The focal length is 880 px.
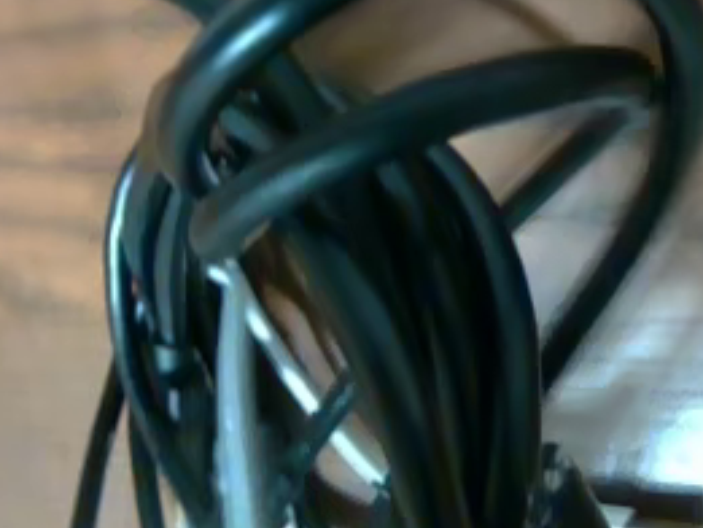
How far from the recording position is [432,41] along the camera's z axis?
0.143 meters

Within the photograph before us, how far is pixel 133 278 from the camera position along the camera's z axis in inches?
6.78

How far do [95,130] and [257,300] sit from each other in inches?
2.09

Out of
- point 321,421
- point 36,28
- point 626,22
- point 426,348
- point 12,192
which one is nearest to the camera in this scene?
point 426,348

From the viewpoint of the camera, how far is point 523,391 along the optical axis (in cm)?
9.3

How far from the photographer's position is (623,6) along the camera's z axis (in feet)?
0.400

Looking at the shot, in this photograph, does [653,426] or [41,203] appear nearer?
[653,426]

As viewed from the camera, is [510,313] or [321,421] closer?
[510,313]

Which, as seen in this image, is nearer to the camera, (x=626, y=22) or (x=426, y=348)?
(x=426, y=348)

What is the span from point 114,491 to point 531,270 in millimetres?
131

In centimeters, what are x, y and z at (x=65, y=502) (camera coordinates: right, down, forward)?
(-7.1, 6.0, 23.6)

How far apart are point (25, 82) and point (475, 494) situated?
152 mm

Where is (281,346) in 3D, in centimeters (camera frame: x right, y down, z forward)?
(-1.2, 1.5, 16.8)

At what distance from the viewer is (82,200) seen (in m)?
0.198

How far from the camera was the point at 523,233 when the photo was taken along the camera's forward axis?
141 millimetres

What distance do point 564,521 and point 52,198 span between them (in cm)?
15.5

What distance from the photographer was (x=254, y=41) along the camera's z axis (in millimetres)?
91

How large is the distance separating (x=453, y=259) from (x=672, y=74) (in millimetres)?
44

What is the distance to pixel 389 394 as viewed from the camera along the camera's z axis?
85 mm

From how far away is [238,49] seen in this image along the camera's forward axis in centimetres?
9.1

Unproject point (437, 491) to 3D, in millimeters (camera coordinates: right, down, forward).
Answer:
(8, 21, 81)

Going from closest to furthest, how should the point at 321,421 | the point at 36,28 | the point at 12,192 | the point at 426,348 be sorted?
the point at 426,348 < the point at 321,421 < the point at 36,28 < the point at 12,192

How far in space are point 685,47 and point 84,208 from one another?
0.443ft
